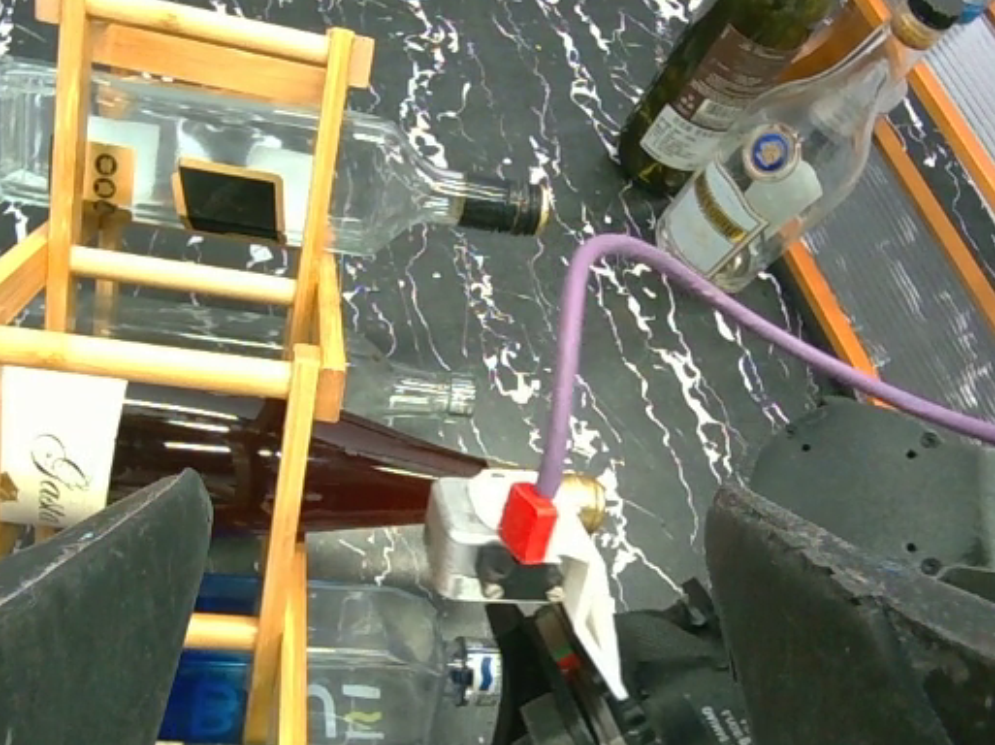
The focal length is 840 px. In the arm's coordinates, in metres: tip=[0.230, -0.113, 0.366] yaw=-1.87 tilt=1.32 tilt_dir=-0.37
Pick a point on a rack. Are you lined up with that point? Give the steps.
Rack: at (132, 33)
Spot straight below the gripper: (275, 684)
Offset right in the picture ~ -0.098 m
Offset up in the picture ~ 0.229 m
Picture right, in the arm's axes = (cos(yaw), sin(yaw)) = (cos(-1.87), sin(-1.87)) = (-0.295, -0.956)
Picture up, in the arm's axes = (-sin(yaw), cos(yaw)) = (0.956, -0.295)
Move = offset right * picture right + offset up * picture up = -0.098 * (-0.295, -0.956) + 0.229 * (0.956, -0.295) = (0.248, 0.026) m
Goal = tip + move = (0.230, -0.113) + (0.248, 0.026) = (0.478, -0.087) m
Distance to move = sqrt(0.248**2 + 0.026**2) = 0.249 m
Lined up (within 0.02 m)? 0.249 >= 0.02, so no
